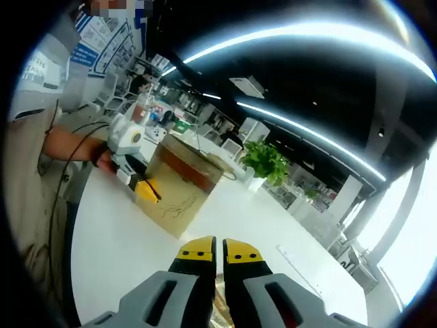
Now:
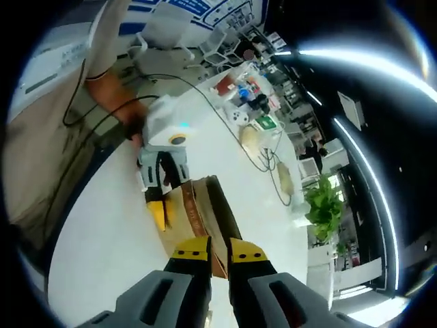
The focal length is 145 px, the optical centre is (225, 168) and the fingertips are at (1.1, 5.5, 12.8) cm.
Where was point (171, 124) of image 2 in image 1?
[130, 126]
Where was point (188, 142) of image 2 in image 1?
[142, 140]
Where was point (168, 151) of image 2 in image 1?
[130, 153]
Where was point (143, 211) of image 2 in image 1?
[131, 208]
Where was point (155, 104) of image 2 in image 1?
[113, 121]
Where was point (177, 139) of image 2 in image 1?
[136, 136]
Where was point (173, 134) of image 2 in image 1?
[133, 133]
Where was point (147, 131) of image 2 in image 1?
[113, 141]
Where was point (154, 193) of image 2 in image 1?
[137, 178]
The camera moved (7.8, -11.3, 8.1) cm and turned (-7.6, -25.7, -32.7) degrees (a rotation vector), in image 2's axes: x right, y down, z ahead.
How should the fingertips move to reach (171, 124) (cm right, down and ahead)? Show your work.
Match in image 1: (130, 126)
Lens distortion: too large to triangulate
Estimated depth ≈ 18.0 cm
Right of the camera ≈ -7.2 cm
Down from the camera ≈ -6.0 cm
From the fingertips = (right, down, depth) - fingertips = (-7.2, -6.0, 18.0) - (1.1, 5.5, 12.8) = (-8.3, -11.5, 5.2) cm
Would closing now pinch that exact spot? no
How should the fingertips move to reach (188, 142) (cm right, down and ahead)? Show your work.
Match in image 1: (142, 140)
Lens distortion: too large to triangulate
Estimated depth ≈ 22.7 cm
Right of the camera ≈ -6.0 cm
Down from the camera ≈ -4.2 cm
From the fingertips = (right, down, depth) - fingertips = (-6.0, -4.2, 22.7) - (1.1, 5.5, 12.8) = (-7.1, -9.7, 9.9) cm
Would closing now pinch that exact spot? no
